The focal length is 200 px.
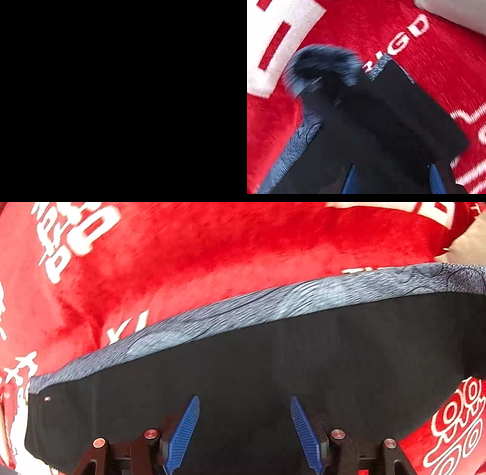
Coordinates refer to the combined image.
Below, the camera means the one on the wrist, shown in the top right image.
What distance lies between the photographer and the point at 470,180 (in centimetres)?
13.1

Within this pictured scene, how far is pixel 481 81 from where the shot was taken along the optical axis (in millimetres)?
149

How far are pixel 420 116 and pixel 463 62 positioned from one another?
6.3 cm

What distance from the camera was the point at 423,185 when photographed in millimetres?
148

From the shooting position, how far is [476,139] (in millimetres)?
139

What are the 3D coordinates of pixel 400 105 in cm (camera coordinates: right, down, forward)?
(3.0, 0.7, 17.7)

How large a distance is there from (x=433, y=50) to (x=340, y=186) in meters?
0.152

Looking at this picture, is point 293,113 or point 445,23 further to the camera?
point 293,113

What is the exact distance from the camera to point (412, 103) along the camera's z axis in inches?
6.91

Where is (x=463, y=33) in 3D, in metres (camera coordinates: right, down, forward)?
(0.090, -0.064, 0.173)

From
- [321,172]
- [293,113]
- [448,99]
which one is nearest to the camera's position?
[448,99]

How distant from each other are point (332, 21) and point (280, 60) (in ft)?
0.303

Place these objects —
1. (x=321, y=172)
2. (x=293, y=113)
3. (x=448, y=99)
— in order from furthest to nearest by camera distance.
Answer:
1. (x=293, y=113)
2. (x=321, y=172)
3. (x=448, y=99)

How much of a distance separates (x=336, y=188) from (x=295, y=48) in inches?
9.13

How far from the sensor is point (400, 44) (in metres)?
0.216

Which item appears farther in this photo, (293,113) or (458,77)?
(293,113)

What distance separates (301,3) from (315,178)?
0.221 m

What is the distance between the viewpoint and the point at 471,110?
0.486 ft

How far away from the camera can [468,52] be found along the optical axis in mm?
164

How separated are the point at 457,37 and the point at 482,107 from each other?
0.074 meters

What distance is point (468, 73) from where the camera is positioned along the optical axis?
158 millimetres

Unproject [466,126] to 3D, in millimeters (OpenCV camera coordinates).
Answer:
(79, 23, 147)
